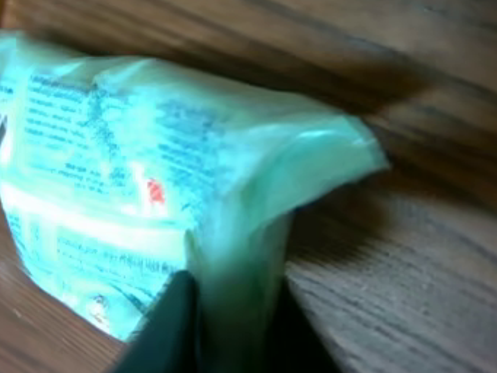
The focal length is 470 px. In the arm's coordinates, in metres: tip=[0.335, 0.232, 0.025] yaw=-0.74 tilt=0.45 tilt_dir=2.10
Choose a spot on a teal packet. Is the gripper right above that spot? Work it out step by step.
Teal packet: at (159, 158)
Spot straight below the gripper: (297, 225)
Error right in the picture ~ -0.025 m
Error up in the picture ~ 0.023 m
Picture right, in the arm's axes = (cos(yaw), sin(yaw)) = (cos(-0.74), sin(-0.74)) = (0.738, -0.674)
Picture up, in the arm's axes = (-sin(yaw), cos(yaw)) = (0.674, 0.738)
Move = error right * picture right + error up * picture up = -0.025 * (0.738, -0.674) + 0.023 * (0.674, 0.738) = (-0.003, 0.034) m
Goal = tip + move = (0.335, 0.232) + (-0.003, 0.034) = (0.332, 0.266) m
Distance to move = sqrt((-0.003)**2 + 0.034**2) = 0.034 m
Lined up (within 0.02 m)? 0.034 >= 0.02, so no
